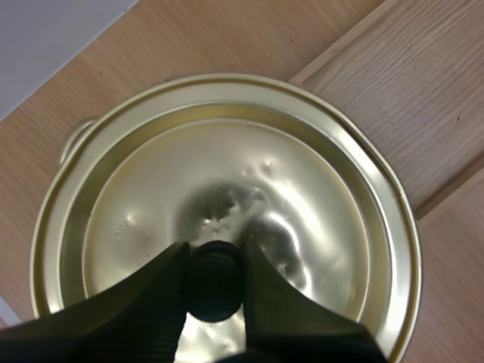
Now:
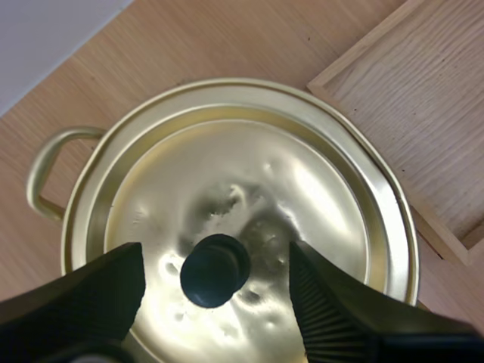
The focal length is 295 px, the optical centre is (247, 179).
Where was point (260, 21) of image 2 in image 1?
[249, 24]
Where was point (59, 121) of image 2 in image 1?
[71, 110]
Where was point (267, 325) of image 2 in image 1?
hidden
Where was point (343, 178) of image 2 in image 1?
moved
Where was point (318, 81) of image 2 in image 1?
[298, 77]
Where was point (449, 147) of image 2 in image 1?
[408, 136]
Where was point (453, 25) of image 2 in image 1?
[413, 31]
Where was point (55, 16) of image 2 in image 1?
[65, 15]
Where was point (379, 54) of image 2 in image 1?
[350, 55]
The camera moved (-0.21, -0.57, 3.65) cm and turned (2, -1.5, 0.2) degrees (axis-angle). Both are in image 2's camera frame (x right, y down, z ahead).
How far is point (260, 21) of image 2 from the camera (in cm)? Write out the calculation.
Match in image 1: (249, 24)
Lens distortion: small
With the camera's turn undone = (249, 24) rotated by (-2, 1.5, -0.2) degrees = (256, 37)
Parallax in y = 37 - 21 = 16 px
Pixels from centre = 37 - 179 = -142 px
Depth = (focal length * move down - pixels from centre * move ahead) / parallax = (295 * (-0.57) - (-142) * 3.65) / 16 = (-168.15 - (-518.3)) / 16 = 350.15 / 16 = 21.9 cm
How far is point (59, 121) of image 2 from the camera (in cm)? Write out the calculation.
Match in image 1: (71, 110)
Lens distortion: small
With the camera's turn undone = (71, 110) rotated by (-2, 1.5, -0.2) degrees = (82, 122)
Parallax in x = 82 - 59 = 23 px
Pixels from centre = 82 - 247 = -165 px
Depth = (focal length * move right - pixels from centre * move ahead) / parallax = (295 * (-0.21) - (-165) * 3.65) / 23 = (-61.95 - (-602.25)) / 23 = 540.3 / 23 = 23.5 cm
